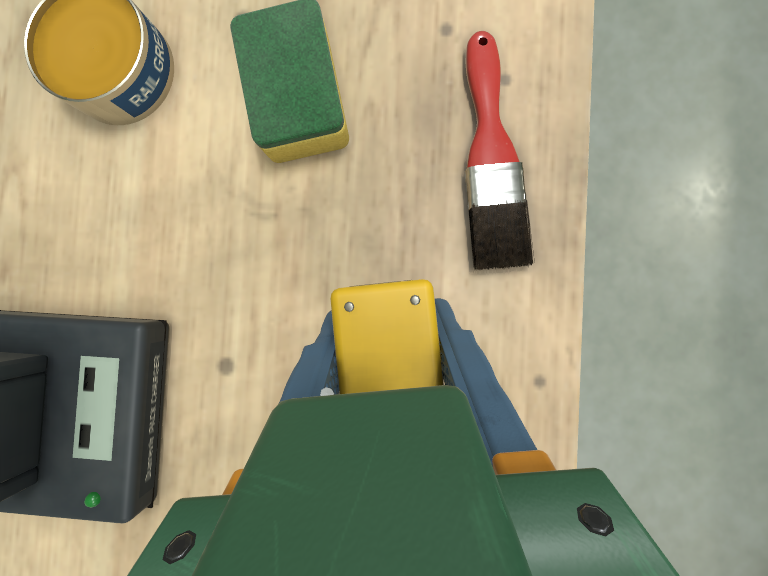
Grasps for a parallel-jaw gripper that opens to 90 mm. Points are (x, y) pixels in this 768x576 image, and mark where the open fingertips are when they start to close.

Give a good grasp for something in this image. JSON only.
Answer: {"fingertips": [[450, 157], [528, 147]]}

